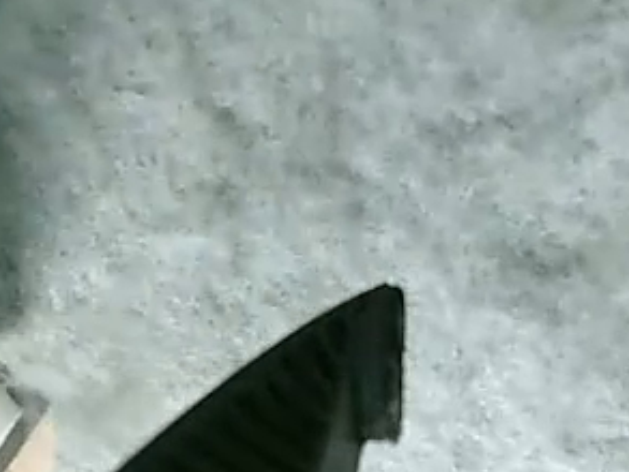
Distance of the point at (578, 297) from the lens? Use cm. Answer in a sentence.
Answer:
The point at (578, 297) is at a depth of 17.3 cm.
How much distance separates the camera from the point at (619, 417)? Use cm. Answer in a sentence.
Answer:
The distance between the lens and the point at (619, 417) is 18.5 cm.
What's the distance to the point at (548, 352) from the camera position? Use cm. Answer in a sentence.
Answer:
Looking through the camera, the point at (548, 352) is about 18.3 cm away.
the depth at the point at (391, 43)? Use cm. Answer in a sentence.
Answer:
The range from the camera to the point at (391, 43) is 15.8 cm.
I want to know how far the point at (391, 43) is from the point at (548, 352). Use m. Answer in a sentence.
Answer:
The distance separating the point at (391, 43) and the point at (548, 352) is roughly 0.068 m.
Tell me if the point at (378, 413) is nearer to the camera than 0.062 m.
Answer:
No
